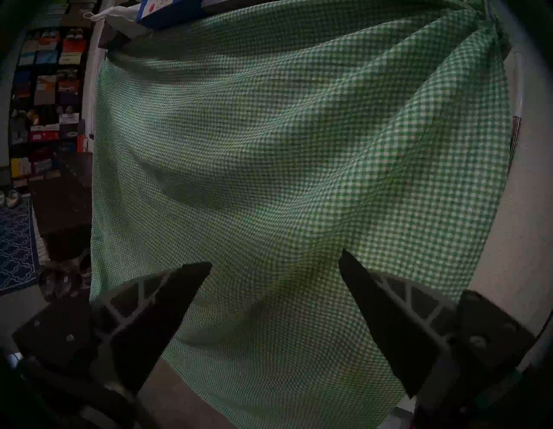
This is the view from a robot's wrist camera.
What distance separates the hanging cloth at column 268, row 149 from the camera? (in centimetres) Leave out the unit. 25.2
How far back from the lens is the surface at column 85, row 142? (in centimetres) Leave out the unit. 141.1
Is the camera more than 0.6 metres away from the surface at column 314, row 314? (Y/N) N
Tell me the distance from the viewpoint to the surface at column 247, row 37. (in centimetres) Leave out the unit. 26.0
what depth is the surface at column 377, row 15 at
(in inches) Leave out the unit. 7.0
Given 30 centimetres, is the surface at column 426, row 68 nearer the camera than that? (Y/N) Y
